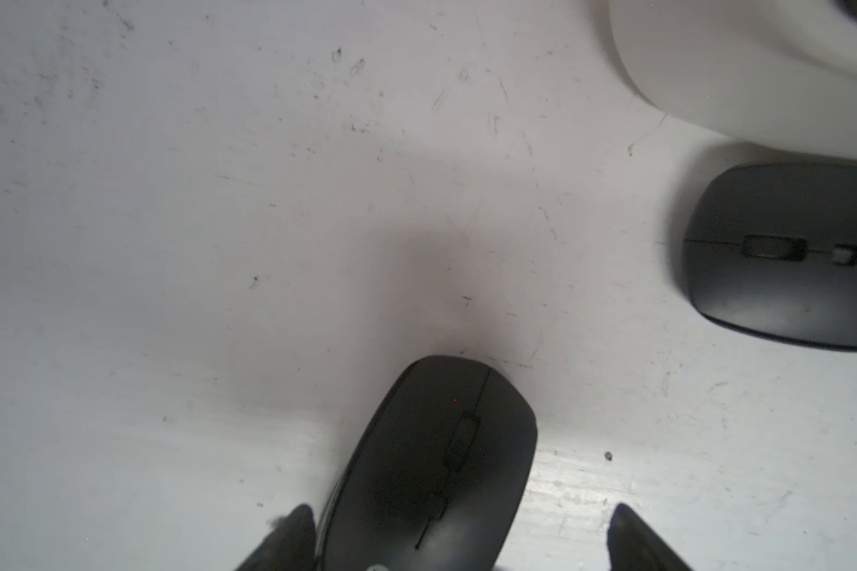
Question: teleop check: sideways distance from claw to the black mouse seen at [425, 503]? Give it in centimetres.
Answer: 1.0 cm to the left.

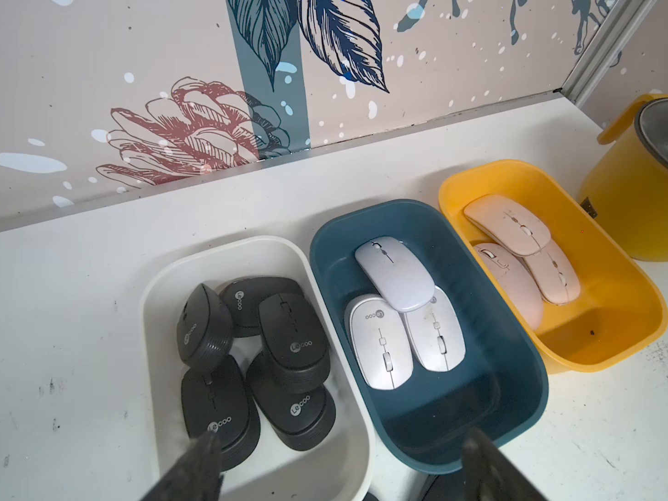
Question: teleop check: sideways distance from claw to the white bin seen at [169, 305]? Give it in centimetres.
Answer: 17.4 cm to the left.

